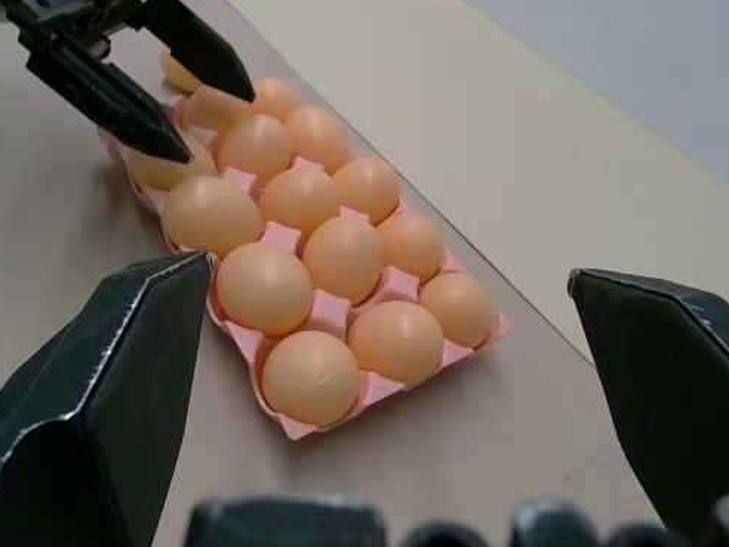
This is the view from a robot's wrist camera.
Q1. Estimate how far from the lens pixel <440, 492> is. Round it.
A1. Around 0.25 metres.

Q2. what is distance between pixel <452, 21> and pixel <211, 103>
Round it.
A2. Around 0.52 metres.

Q3. Report the depth value at pixel <100, 45>. Round it.
A3. Around 0.28 metres.

Q4. What distance separates pixel <211, 103> from the camera? Round it.
A4. Around 0.34 metres.

Q5. Could you estimate how far pixel <390, 289> is from the camera? Round it.
A5. Around 0.29 metres.

Q6. distance from camera to pixel <381, 377>? Round it.
A6. Around 0.25 metres.

Q7. Would you say pixel <452, 21> sits under 1.7 metres away from the camera? True or false?
A7. True.

